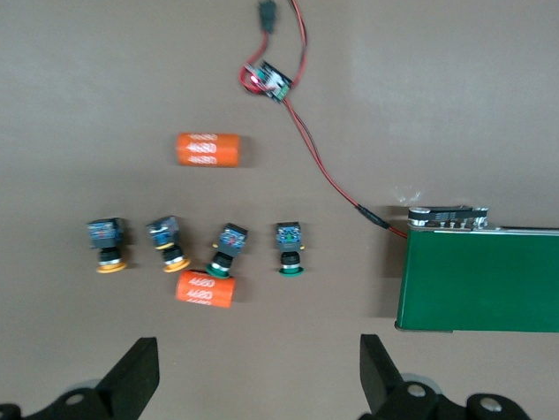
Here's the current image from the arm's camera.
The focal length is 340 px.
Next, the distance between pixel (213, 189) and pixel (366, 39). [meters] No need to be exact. 0.30 m
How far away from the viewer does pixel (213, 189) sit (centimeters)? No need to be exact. 52 cm
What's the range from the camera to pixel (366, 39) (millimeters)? 467 mm
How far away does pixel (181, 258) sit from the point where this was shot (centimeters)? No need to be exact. 51 cm
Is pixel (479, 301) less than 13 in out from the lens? no
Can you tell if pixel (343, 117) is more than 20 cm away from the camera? yes
